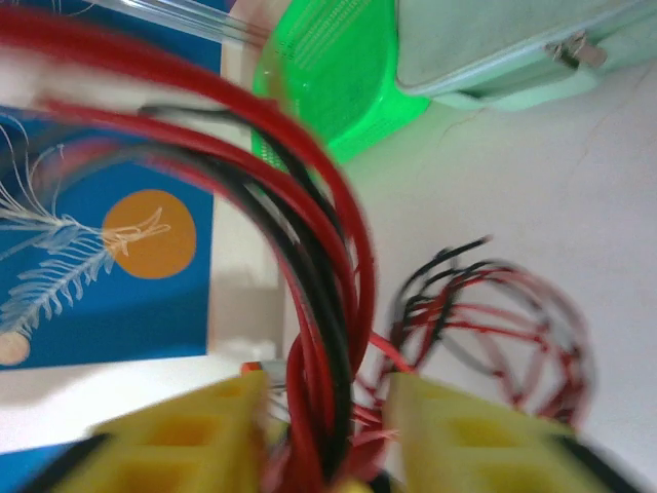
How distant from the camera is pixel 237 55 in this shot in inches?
32.48

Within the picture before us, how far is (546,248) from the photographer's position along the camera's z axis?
343mm

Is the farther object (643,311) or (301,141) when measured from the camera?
(643,311)

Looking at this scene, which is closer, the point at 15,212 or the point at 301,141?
the point at 301,141

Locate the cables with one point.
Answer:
[329,329]

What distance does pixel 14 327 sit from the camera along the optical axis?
62.0cm

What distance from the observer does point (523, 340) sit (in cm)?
35.6

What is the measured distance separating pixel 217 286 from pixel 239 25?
523mm

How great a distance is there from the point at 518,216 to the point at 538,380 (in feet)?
0.474

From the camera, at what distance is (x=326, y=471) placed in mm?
90

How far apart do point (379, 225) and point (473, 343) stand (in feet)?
0.667

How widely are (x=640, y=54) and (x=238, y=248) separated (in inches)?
26.79

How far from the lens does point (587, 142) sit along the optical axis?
31.9cm

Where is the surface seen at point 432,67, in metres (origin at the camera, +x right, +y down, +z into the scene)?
(0.092, -0.156, 0.349)

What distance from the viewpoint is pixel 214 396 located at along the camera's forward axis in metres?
0.077

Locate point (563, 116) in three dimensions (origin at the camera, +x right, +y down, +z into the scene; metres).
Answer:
(0.199, -0.110, 0.337)

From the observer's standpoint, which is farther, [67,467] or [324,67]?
[324,67]

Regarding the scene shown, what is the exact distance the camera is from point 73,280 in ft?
2.169
